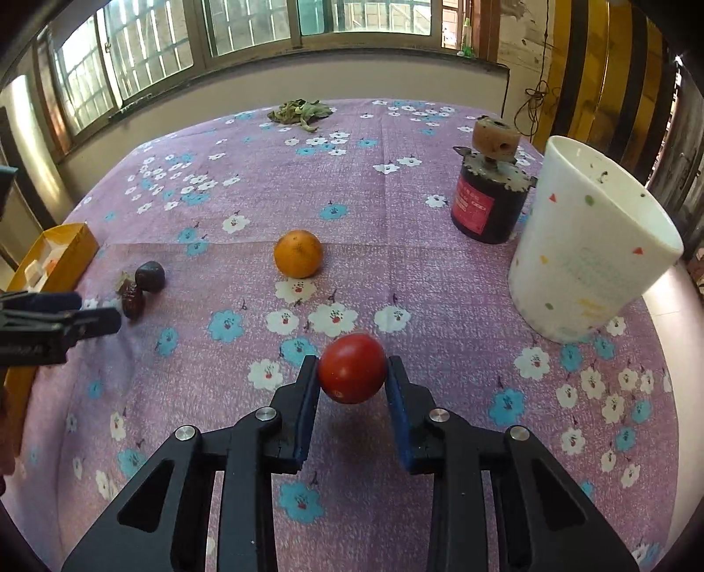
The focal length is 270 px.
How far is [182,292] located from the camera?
0.176 metres

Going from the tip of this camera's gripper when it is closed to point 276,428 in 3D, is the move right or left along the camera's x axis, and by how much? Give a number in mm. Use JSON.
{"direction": "left", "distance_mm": 23}

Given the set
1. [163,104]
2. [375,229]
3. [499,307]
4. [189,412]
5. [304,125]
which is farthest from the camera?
[163,104]

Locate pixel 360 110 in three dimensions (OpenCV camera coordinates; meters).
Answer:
(0.019, -0.321, 0.396)

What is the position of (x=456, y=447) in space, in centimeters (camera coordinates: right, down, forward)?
(2.9, 4.2, 6.1)

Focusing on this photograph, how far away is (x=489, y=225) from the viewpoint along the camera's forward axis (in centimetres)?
17.8

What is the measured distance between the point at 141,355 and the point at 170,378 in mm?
36

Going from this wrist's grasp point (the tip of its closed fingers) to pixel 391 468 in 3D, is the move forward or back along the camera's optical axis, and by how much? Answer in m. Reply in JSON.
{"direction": "back", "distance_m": 0.021}

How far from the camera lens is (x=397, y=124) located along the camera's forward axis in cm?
35.0

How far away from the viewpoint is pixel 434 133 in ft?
1.074

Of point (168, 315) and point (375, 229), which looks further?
point (375, 229)

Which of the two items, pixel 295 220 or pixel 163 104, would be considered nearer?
pixel 295 220

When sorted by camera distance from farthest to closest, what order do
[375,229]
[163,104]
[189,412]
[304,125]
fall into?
[163,104] → [304,125] → [375,229] → [189,412]

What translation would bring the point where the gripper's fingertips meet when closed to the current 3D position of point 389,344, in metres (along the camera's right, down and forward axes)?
(0.021, -0.009, 0.019)

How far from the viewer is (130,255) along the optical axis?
20.9 centimetres

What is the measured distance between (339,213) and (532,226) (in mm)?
149

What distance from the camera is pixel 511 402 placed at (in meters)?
0.120

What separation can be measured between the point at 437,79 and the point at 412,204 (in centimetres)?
106.4

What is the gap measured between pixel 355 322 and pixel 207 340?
0.309 ft

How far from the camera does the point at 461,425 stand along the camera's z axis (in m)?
0.069

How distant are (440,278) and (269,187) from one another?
0.618ft

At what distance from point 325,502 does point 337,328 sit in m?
0.097

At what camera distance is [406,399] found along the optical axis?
0.086 m

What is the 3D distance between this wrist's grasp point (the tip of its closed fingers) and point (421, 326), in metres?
0.051

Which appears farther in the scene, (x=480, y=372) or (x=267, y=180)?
(x=267, y=180)

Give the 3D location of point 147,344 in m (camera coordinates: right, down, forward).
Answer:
(-0.144, 0.036, 0.151)

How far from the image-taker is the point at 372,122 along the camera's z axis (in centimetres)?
35.8
